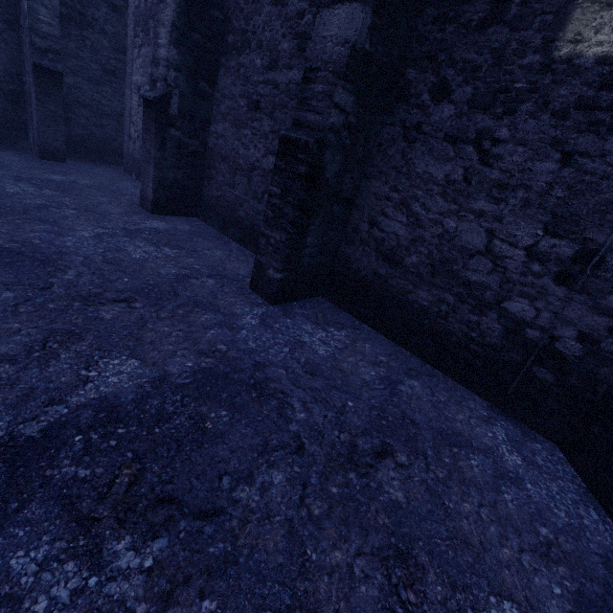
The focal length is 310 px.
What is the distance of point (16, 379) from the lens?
2354 mm

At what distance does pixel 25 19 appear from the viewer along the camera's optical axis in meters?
7.39

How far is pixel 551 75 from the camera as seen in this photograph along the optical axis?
124 inches

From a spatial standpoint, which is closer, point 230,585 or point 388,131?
point 230,585

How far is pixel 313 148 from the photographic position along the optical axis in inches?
147

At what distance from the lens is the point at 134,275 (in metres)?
4.29

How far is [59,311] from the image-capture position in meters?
3.18

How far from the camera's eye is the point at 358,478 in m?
2.44

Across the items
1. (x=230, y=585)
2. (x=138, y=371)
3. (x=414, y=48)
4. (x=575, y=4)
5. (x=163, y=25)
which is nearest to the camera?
(x=230, y=585)

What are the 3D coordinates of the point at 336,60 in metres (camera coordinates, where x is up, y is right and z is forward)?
(2.80, 0.34, 3.49)

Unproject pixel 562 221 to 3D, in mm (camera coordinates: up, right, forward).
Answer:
(900, 2722, 3256)

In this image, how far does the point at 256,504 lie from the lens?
80.6 inches

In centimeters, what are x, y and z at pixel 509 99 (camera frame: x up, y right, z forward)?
(230, 224, 339)

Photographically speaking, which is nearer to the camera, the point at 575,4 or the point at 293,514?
the point at 293,514

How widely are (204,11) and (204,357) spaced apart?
22.1ft

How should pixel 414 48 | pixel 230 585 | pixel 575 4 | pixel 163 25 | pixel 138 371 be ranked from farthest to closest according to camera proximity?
pixel 163 25 → pixel 414 48 → pixel 575 4 → pixel 138 371 → pixel 230 585

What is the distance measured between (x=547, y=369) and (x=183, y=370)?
4.00m

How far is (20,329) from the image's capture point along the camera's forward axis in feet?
9.25

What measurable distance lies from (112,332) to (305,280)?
276 centimetres

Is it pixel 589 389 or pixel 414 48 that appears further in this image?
pixel 414 48

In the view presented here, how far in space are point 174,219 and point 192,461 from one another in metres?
6.25

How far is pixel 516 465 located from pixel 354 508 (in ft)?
6.54

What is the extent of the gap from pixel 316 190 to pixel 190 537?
3.82 m
